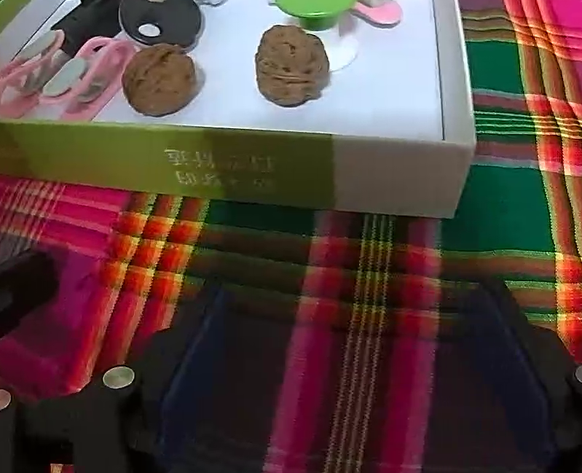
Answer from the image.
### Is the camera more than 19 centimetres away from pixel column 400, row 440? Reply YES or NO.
NO.

